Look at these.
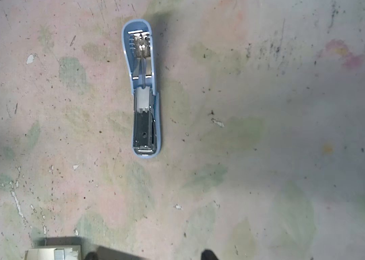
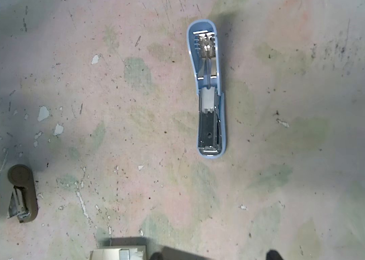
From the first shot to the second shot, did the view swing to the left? yes
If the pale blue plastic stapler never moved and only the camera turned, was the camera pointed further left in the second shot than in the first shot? yes
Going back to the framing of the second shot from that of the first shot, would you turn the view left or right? left
